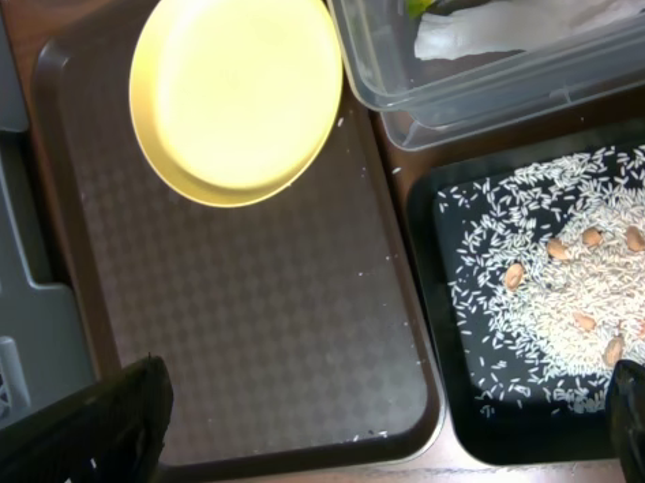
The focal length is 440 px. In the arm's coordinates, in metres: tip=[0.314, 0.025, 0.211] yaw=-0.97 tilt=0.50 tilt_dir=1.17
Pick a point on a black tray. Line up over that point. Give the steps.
Black tray: pixel (525, 435)
Going straight down, the gripper lands at: (474, 282)
Error right in the image ≈ 0.035 m
Error up in the image ≈ -0.101 m
Image right, in the arm's axes = (cos(yaw), sin(yaw)) = (cos(-0.97), sin(-0.97)) = (0.565, -0.825)
Image up, in the arm's axes = (-sin(yaw), cos(yaw)) = (0.825, 0.565)
Move = error right · image right + error up · image up = 0.035 · (0.565, -0.825) + (-0.101) · (0.825, 0.565) = (-0.064, -0.086) m
New position = tip + move = (0.314, 0.025) + (-0.064, -0.086) = (0.250, -0.061) m
Length of the move = √((-0.064)² + (-0.086)²) = 0.107 m
Lined up to begin with (within 0.02 m)? 0.107 ≥ 0.02, so no
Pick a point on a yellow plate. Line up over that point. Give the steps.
Yellow plate: pixel (237, 71)
Going straight down, the gripper lands at: (474, 282)
Error right in the image ≈ -0.183 m
Error up in the image ≈ 0.161 m
Image right, in the arm's axes = (cos(yaw), sin(yaw)) = (cos(-0.97), sin(-0.97)) = (0.565, -0.825)
Image up, in the arm's axes = (-sin(yaw), cos(yaw)) = (0.825, 0.565)
Move = error right · image right + error up · image up = -0.183 · (0.565, -0.825) + 0.161 · (0.825, 0.565) = (0.029, 0.242) m
New position = tip + move = (0.314, 0.025) + (0.029, 0.242) = (0.343, 0.267) m
Length of the move = √(0.029² + 0.242²) = 0.244 m
Lined up to begin with (within 0.02 m)? 0.244 ≥ 0.02, so no
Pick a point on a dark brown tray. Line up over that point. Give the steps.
Dark brown tray: pixel (258, 292)
Going straight down, the gripper lands at: (474, 282)
Error right in the image ≈ -0.169 m
Error up in the image ≈ -0.014 m
Image right, in the arm's axes = (cos(yaw), sin(yaw)) = (cos(-0.97), sin(-0.97)) = (0.565, -0.825)
Image up, in the arm's axes = (-sin(yaw), cos(yaw)) = (0.825, 0.565)
Move = error right · image right + error up · image up = -0.169 · (0.565, -0.825) + (-0.014) · (0.825, 0.565) = (-0.107, 0.132) m
New position = tip + move = (0.314, 0.025) + (-0.107, 0.132) = (0.207, 0.157) m
Length of the move = √((-0.107)² + 0.132²) = 0.170 m
Lined up to begin with (within 0.02 m)? 0.170 ≥ 0.02, so no
